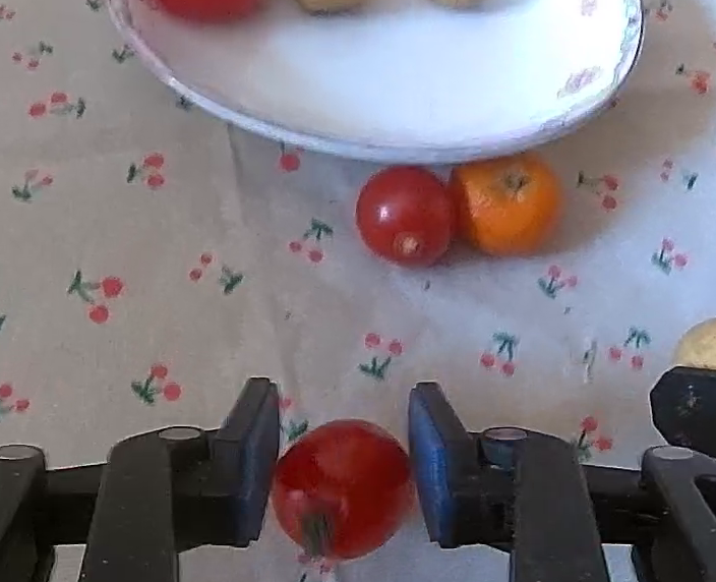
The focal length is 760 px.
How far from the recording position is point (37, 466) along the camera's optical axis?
0.093 metres

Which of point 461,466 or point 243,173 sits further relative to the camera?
point 243,173

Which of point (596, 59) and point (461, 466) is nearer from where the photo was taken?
point (461, 466)

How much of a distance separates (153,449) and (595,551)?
0.199ft

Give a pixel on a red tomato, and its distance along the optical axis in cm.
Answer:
(342, 489), 13.7 cm

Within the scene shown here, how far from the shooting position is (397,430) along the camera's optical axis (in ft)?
0.643

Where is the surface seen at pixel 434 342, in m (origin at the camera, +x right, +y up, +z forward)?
(0.021, -0.014, 0.209)

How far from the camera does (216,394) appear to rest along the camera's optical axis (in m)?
0.194

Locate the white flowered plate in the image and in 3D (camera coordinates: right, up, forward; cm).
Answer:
[403,88], at (1.5, 6.6, 24.4)

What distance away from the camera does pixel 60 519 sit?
0.092 m

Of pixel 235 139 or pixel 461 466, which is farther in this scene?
pixel 235 139

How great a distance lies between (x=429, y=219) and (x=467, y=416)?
54mm

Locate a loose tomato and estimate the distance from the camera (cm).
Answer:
(405, 215), 20.4 cm

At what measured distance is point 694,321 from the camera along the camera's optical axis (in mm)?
222

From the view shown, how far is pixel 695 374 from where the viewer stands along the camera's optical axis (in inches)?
5.95

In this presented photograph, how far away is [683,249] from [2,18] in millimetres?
255

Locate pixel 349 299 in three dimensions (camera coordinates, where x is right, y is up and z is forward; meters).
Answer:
(-0.002, -0.002, 0.213)

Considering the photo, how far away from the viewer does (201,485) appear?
4.18 inches

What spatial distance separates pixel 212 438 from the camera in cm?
11.8

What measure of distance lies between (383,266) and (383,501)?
92 mm
